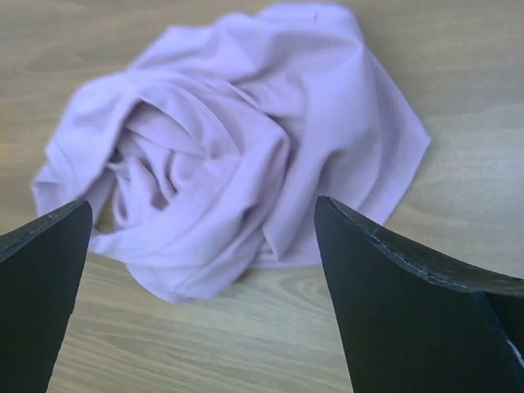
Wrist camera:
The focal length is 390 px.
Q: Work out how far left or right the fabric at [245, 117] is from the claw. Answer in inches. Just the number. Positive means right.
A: +1.1
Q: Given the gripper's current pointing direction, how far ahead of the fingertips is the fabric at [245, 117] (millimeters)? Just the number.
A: 127
